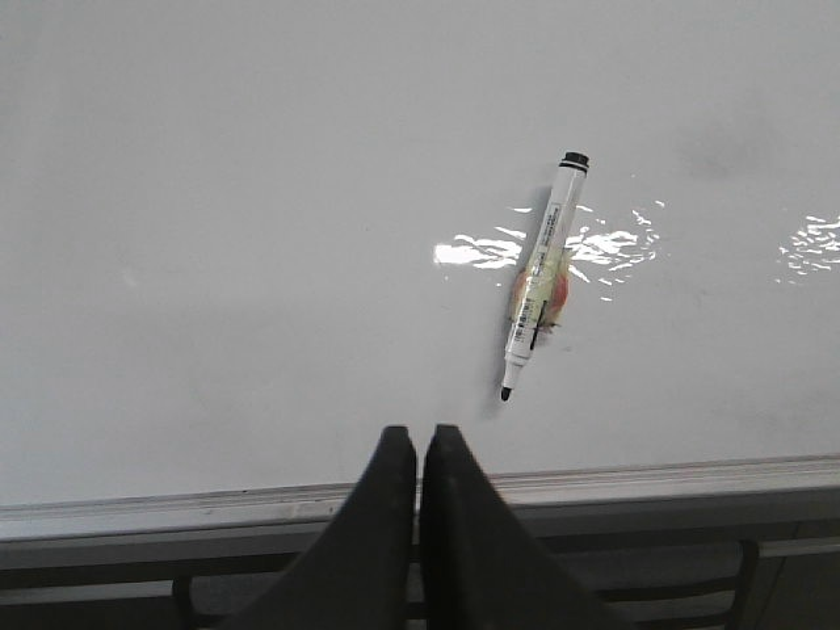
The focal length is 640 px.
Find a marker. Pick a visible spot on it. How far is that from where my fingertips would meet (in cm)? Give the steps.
Where the fingertips would meet: pixel (418, 472), depth ≈ 11.6 cm
Marker: pixel (544, 263), depth ≈ 34.1 cm
Ahead = object depth − fingertip depth = 34.1 − 11.6 = 22.5 cm
Right of the fingertips ≈ 6.5 cm
Down from the fingertips ≈ -4.7 cm
Total distance = √(ahead² + right² + down²) = √(22.5² + 6.5² + (-4.7)²) = 23.9 cm
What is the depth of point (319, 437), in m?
0.36
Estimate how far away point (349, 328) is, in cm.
35.9
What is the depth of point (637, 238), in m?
0.36
